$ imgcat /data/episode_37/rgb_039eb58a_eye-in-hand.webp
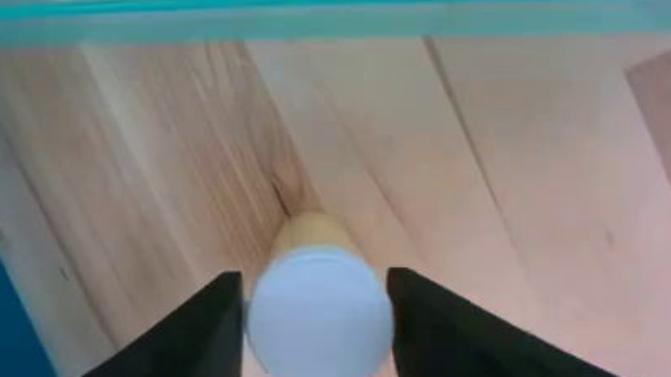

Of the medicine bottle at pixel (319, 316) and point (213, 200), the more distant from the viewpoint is point (213, 200).
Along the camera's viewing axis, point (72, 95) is 15.2 cm out.
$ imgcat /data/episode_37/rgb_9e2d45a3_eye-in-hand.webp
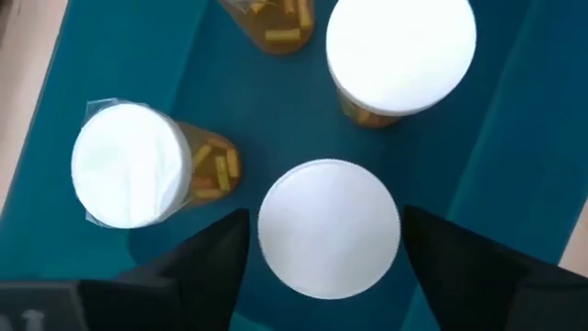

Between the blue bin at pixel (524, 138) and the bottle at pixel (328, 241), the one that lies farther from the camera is the blue bin.
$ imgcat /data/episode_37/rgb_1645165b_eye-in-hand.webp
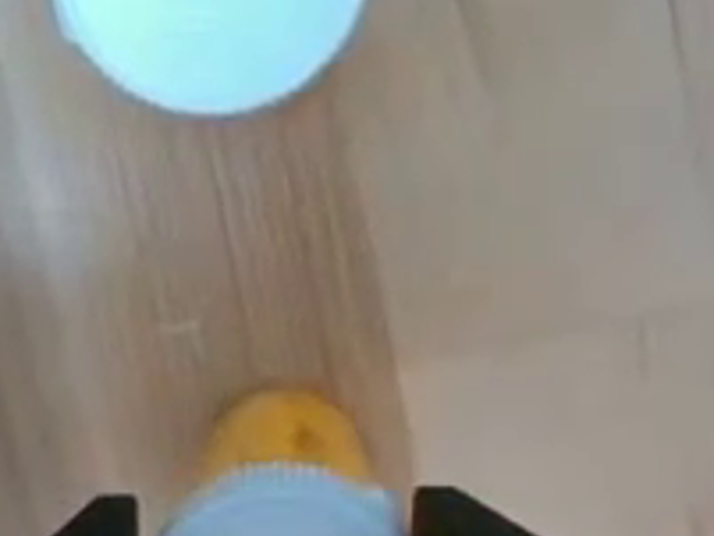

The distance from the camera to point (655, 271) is 16.3 cm.
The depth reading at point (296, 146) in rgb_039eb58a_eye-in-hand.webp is 15.6 cm.
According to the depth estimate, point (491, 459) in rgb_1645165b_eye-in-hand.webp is 16.4 cm from the camera.
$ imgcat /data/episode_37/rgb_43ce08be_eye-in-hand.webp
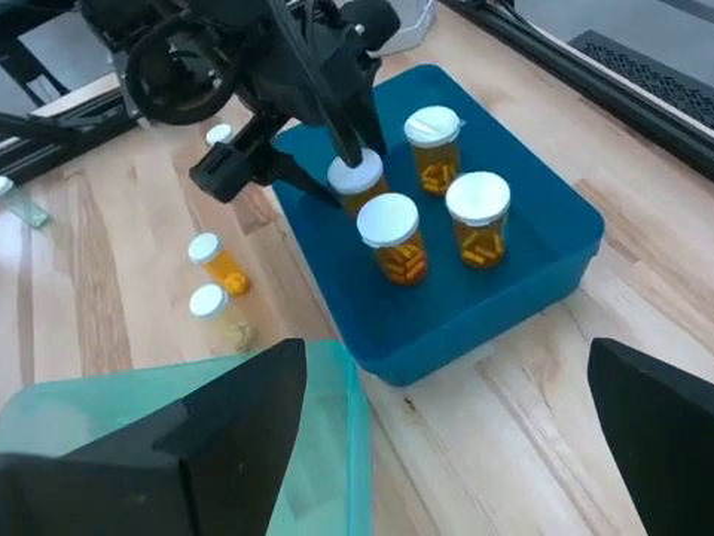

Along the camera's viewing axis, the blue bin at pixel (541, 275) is 29.3 cm out.
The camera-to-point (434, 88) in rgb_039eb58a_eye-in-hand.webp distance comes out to 15.5 cm.
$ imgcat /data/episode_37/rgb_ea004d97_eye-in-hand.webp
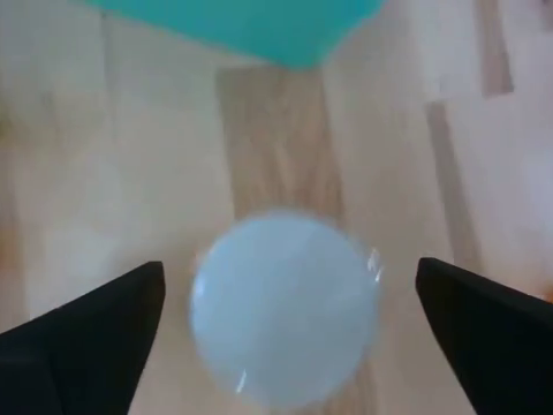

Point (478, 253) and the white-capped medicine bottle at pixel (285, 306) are 10.6 cm apart.
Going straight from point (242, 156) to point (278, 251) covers 6.4 cm.
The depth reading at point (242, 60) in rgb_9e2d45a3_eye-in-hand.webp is 18.2 cm.
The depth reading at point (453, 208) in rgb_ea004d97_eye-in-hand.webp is 16.6 cm.
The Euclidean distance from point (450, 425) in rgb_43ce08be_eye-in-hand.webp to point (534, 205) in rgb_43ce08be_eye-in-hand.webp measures 18.1 cm.
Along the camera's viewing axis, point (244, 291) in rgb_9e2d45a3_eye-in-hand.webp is 18.5 cm out.
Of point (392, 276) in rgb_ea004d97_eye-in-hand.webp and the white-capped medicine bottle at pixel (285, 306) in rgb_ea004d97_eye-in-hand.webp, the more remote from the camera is point (392, 276) in rgb_ea004d97_eye-in-hand.webp.
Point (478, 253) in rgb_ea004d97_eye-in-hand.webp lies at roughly 16.6 cm from the camera.
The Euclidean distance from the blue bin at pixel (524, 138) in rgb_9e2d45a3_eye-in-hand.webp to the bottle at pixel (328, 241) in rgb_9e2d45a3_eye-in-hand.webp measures 10.2 cm.
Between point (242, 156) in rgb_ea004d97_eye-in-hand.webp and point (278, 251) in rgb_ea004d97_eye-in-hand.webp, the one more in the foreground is point (278, 251) in rgb_ea004d97_eye-in-hand.webp.
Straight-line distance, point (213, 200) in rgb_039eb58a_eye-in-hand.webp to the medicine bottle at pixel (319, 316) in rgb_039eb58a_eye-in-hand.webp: 7.2 cm.
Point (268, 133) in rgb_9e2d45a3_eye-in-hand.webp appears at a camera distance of 18.2 cm.
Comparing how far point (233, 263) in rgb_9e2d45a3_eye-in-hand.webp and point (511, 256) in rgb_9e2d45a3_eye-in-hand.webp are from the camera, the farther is point (233, 263) in rgb_9e2d45a3_eye-in-hand.webp.
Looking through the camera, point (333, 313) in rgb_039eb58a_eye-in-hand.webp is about 9.6 cm away.
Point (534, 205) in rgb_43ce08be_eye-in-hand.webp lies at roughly 37.4 cm from the camera.
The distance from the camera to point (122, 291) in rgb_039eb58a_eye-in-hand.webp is 15.9 cm.
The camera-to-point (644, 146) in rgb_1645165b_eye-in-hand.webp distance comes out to 16.2 cm.
